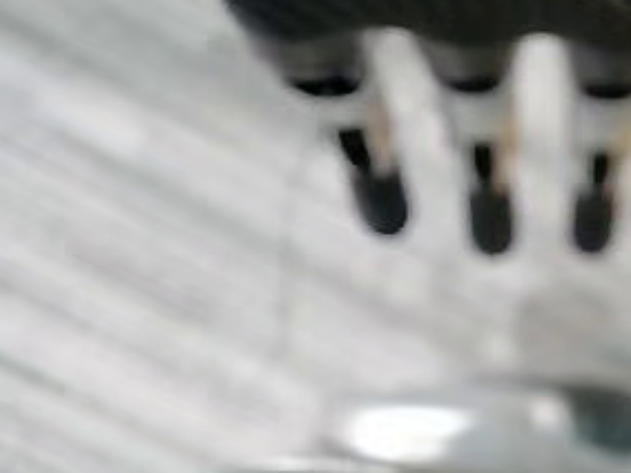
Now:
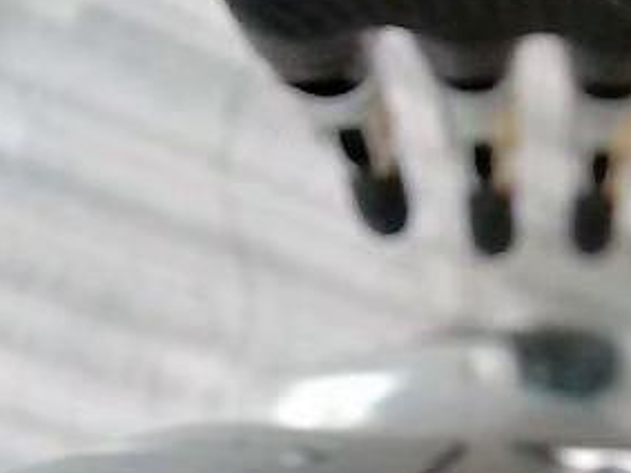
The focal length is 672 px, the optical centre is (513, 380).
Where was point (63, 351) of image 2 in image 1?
[141, 347]
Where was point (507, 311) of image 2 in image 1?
[560, 366]
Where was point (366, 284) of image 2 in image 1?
[432, 323]
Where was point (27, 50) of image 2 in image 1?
[158, 68]
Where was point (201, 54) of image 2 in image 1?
hidden
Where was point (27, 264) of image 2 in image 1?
[123, 262]
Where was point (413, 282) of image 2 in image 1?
[476, 327]
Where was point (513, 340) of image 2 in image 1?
[563, 394]
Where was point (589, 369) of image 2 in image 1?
out of view
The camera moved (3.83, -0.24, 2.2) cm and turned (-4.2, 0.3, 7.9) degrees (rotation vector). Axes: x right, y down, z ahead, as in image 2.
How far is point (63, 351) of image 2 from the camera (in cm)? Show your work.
Same point in image 1: (141, 347)
Lens distortion: small
With the camera's turn undone = (141, 347) rotated by (4.2, -0.3, -7.9) degrees = (131, 350)
Shift in x = 131 - 63 = 68 px
Pixels from centre = 131 - 513 = -382 px
Depth = (focal length * move right - pixels from centre * move ahead) / shift = (672 * 3.83 - (-382) * 2.2) / 68 = (2573.76 - (-840.4)) / 68 = 3414.16 / 68 = 50.2 cm
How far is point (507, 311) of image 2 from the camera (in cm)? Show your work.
Same point in image 1: (560, 366)
Lens distortion: small
With the camera's turn undone = (560, 366) rotated by (4.2, -0.3, -7.9) degrees = (551, 311)
Shift in x = 551 - 507 = 44 px
Pixels from centre = 551 - 513 = 38 px
Depth = (focal length * move right - pixels from centre * move ahead) / shift = (672 * 3.83 - 38 * 2.2) / 44 = (2573.76 - 83.6) / 44 = 2490.16 / 44 = 56.6 cm
